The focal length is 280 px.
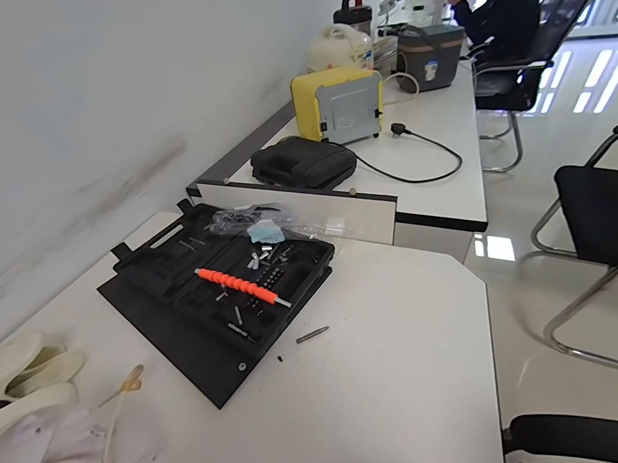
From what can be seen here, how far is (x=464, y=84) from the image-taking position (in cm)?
111.5

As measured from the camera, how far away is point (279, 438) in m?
0.318

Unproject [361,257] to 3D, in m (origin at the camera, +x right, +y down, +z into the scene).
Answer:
(0.091, 0.045, 0.488)

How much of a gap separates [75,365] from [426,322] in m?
0.480

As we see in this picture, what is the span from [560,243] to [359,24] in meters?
1.315

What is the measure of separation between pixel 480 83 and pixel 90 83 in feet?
6.130

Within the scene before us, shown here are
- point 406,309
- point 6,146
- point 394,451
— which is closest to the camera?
point 394,451

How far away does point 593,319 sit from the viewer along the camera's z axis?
1.057 m

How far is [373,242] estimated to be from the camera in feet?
1.665

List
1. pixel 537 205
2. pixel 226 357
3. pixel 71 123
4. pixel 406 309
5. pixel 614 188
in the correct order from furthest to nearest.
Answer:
pixel 537 205
pixel 614 188
pixel 71 123
pixel 406 309
pixel 226 357

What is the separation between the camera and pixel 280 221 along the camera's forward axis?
49.9cm

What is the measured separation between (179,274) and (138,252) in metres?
0.109

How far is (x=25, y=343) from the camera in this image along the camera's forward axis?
34.4cm

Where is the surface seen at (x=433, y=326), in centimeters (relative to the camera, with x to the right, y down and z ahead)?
(16.5, 12.5, 37.4)

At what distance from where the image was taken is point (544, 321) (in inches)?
45.15

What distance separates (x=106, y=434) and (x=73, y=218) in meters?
0.440

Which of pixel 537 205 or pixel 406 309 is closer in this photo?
pixel 406 309

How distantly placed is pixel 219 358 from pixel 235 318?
5.3cm

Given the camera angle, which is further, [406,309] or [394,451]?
[406,309]

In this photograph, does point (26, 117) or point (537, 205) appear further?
point (537, 205)

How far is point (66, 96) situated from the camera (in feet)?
1.732

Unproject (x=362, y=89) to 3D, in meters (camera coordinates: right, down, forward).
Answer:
(0.130, -0.348, 0.695)

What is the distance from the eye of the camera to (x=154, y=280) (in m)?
0.456
